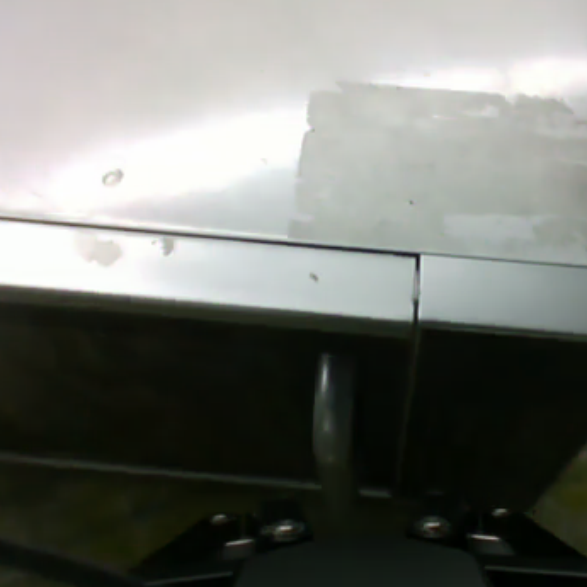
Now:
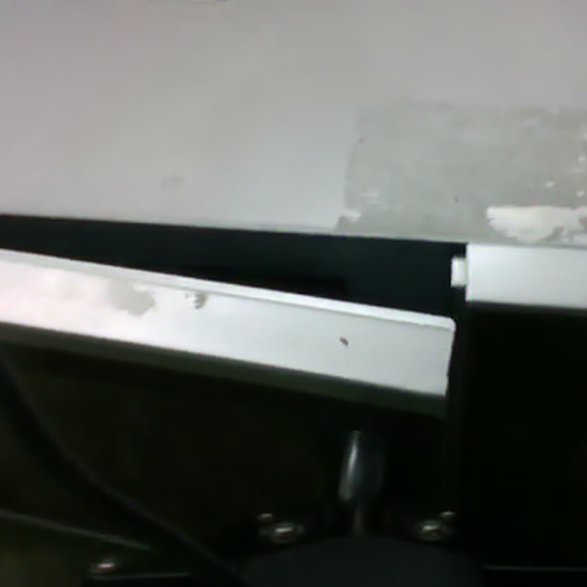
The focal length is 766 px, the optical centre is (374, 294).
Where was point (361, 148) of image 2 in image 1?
[306, 146]
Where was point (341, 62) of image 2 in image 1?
[279, 37]
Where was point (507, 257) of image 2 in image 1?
[460, 272]
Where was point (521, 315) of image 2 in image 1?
[477, 336]
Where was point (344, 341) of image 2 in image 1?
moved
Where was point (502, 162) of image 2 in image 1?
[455, 161]
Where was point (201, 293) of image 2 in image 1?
moved
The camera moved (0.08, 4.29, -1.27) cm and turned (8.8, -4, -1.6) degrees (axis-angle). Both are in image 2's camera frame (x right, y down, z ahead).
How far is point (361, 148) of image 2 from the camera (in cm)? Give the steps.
Match in image 1: (306, 146)
Lens distortion: small
With the camera's turn undone = (306, 146) rotated by (-8.8, 4, 1.6) degrees = (363, 265)
Shift in y = 265 - 148 = 117 px
Pixels from centre = 265 - 294 = -29 px
Depth = (focal length × move down - pixels from centre × move ahead) / shift = (766 × 4.29 - (-29) × (-1.27)) / 117 = (3286.14 - 36.83) / 117 = 3249.31 / 117 = 27.8 cm
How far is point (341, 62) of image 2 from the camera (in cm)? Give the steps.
Match in image 1: (279, 37)
Lens distortion: small
With the camera's turn undone = (279, 37) rotated by (-8.8, 4, 1.6) degrees = (341, 162)
Shift in y = 162 - 62 = 100 px
Pixels from centre = 162 - 294 = -132 px
Depth = (focal length × move down - pixels from centre × move ahead) / shift = (766 × 4.29 - (-132) × (-1.27)) / 100 = (3286.14 - 167.64) / 100 = 3118.5 / 100 = 31.2 cm
